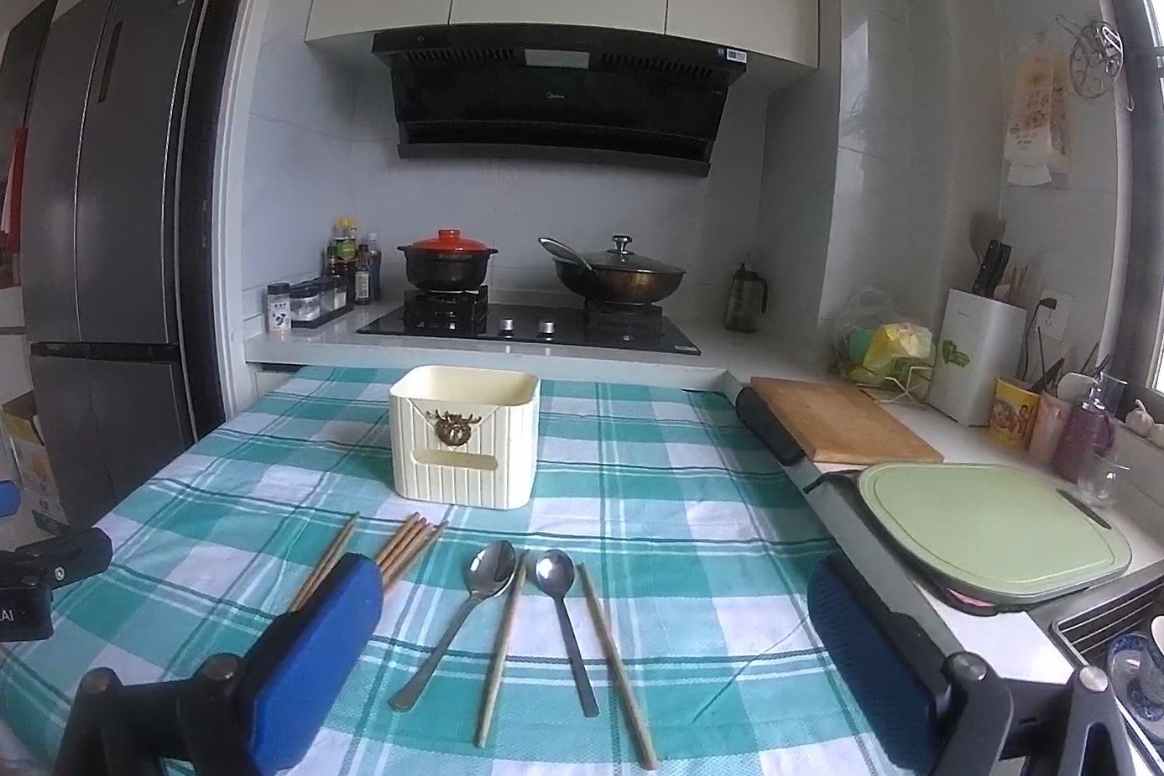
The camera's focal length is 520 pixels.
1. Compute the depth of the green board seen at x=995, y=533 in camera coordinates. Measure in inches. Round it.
Around 17 inches
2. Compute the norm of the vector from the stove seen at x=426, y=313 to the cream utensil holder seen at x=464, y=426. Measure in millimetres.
Around 736 millimetres
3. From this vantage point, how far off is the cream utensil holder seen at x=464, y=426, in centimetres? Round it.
Around 53 centimetres
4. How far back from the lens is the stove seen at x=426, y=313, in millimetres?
Around 1177 millimetres
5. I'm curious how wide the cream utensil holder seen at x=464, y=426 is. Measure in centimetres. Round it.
Around 16 centimetres
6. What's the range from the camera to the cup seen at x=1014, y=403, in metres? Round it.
Around 0.71 metres
